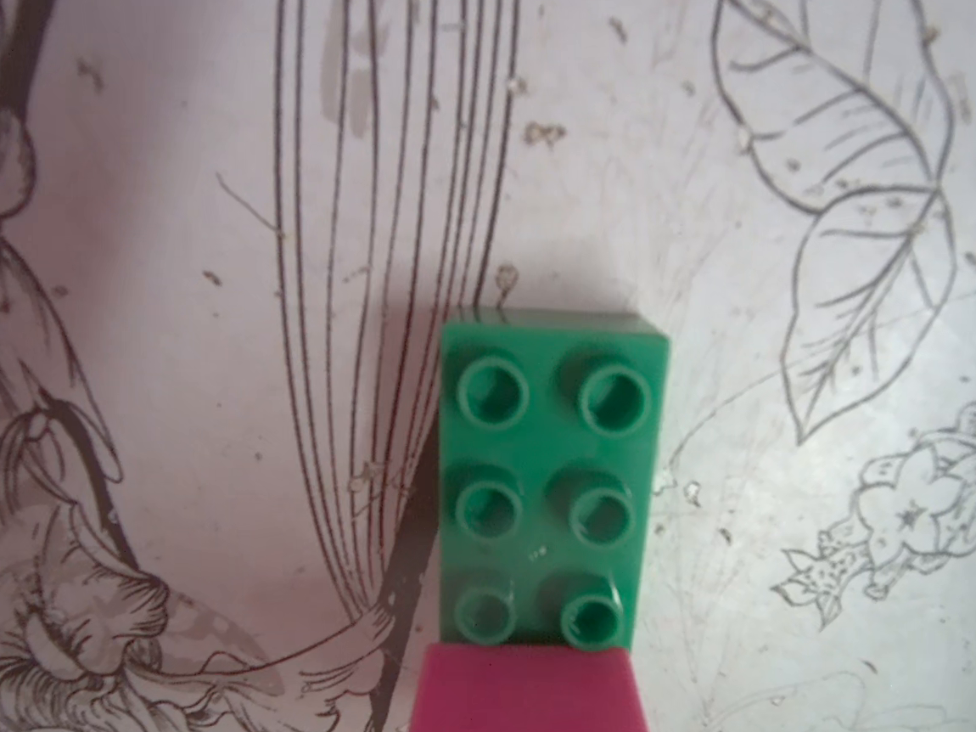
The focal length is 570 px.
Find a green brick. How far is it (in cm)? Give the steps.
Position in the image: (551, 381)
Endpoints: (440, 473), (651, 484)
Size in the image = √((651 − 440)² + (484 − 473)²) = 211 px
Physical size ≈ 3.0 cm
Depth = focal length × physical size / size in the image = 570 × 3.0 / 211 = 8.1 cm
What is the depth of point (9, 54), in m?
0.09
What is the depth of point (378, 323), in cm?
9.6
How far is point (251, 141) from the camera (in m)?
0.09
